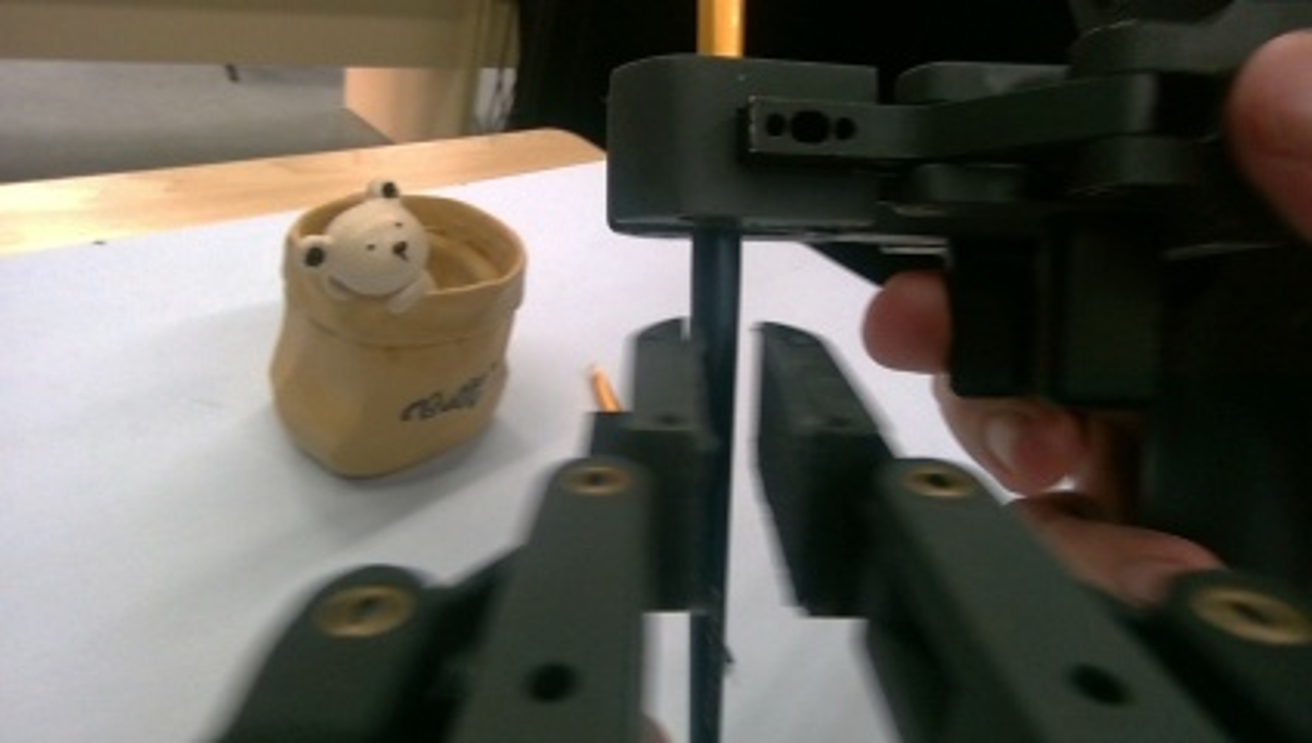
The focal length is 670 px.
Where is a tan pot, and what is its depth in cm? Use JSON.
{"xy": [388, 379], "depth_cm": 21.5}
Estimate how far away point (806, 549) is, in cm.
7.7
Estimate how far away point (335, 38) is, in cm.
145.4
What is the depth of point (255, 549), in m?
0.21
